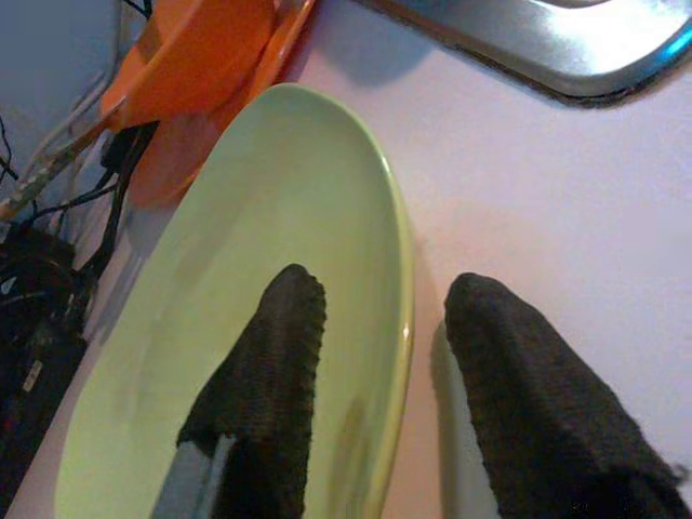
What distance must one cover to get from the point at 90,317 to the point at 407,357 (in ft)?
1.217

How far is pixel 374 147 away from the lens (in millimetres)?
137

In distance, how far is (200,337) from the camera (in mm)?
211

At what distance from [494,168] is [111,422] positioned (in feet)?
0.756

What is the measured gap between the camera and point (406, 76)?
16.4cm

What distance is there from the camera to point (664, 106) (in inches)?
3.78

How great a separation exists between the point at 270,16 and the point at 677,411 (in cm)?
27.3

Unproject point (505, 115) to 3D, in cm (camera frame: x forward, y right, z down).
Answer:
(12.5, 4.6, -4.3)

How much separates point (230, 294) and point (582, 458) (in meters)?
0.170

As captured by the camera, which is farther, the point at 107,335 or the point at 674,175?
the point at 107,335

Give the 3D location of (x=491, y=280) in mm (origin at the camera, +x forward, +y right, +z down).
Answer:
(94, 32, 3)

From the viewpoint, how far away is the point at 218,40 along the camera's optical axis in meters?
0.235

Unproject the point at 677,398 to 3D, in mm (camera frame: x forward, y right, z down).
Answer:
(80, 61, 24)

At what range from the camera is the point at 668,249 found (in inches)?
3.47

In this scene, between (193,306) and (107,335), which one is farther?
(107,335)

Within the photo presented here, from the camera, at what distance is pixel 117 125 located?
24.9 cm

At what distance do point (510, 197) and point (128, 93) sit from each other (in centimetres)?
21.1

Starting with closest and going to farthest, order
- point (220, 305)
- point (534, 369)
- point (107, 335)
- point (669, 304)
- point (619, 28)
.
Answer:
point (534, 369), point (669, 304), point (619, 28), point (220, 305), point (107, 335)

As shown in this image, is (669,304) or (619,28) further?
(619,28)

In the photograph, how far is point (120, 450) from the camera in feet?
0.723

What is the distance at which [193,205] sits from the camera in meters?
0.244

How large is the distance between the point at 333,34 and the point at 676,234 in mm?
185

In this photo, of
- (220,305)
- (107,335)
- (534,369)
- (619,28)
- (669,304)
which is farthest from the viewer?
(107,335)
